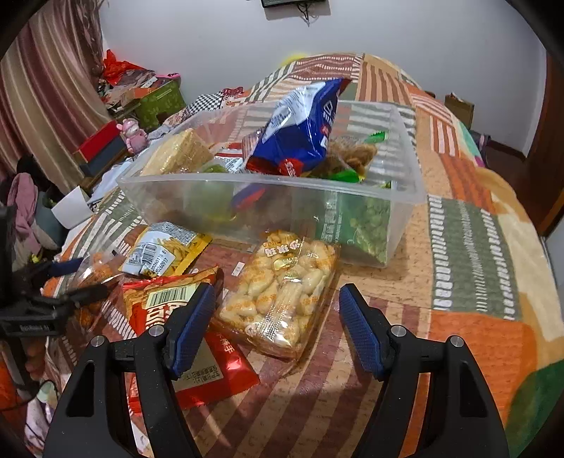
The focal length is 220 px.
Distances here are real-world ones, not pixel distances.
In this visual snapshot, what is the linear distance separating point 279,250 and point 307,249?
0.017 metres

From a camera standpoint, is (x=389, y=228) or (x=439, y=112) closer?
(x=389, y=228)

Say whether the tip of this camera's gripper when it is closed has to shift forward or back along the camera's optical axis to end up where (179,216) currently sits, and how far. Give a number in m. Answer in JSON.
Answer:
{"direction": "forward", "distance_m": 0.056}

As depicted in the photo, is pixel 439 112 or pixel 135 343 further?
pixel 439 112

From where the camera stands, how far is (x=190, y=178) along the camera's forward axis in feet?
0.451

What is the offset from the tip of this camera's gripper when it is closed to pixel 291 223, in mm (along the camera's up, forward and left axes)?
(43, 11, -9)

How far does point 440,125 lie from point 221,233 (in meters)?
0.431

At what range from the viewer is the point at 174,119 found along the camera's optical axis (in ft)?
3.189

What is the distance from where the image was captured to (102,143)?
2.579 ft

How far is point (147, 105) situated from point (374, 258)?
1.655 m

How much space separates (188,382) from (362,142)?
0.234m

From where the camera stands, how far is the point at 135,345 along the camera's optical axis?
0.061 metres

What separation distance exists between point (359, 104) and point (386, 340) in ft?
0.722

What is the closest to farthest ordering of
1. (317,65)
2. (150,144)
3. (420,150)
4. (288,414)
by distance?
(288,414)
(420,150)
(317,65)
(150,144)

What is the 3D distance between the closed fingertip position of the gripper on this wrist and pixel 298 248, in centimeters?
3.0

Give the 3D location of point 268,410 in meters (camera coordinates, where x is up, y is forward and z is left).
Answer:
(-0.092, 0.086, 0.004)

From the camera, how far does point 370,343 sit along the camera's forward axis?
0.070 metres

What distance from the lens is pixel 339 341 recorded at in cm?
11.2

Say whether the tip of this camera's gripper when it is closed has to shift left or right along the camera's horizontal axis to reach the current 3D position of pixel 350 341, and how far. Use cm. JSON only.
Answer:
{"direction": "right", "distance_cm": 4.2}

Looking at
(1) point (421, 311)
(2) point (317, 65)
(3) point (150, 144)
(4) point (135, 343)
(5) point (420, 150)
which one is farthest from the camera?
(3) point (150, 144)

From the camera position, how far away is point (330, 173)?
15.1 cm

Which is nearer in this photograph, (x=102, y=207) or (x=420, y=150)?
(x=420, y=150)

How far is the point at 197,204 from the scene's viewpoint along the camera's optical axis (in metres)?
0.160

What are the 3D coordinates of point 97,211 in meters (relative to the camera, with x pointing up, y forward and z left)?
(0.045, 0.332, 0.361)

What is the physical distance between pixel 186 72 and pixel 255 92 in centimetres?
138.9

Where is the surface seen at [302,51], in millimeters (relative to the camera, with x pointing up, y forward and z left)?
(1217, 1068, -176)

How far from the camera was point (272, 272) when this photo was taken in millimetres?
120
